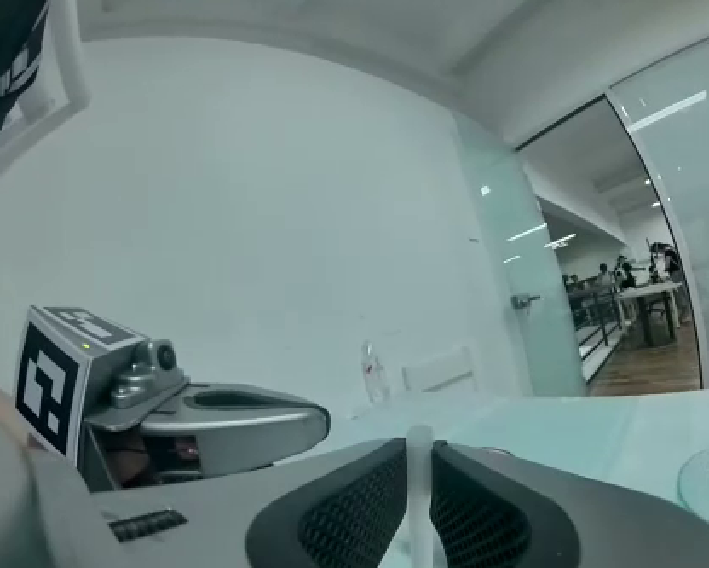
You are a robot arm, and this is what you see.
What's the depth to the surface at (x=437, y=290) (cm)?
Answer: Approx. 107.6 cm.
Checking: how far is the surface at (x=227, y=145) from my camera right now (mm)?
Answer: Approx. 890 mm.
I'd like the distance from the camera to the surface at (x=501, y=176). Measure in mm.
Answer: Approx. 1462 mm.
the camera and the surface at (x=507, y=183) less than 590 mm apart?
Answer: No.
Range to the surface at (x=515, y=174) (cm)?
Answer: Approx. 159.0 cm.
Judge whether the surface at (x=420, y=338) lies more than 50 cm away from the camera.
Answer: Yes.
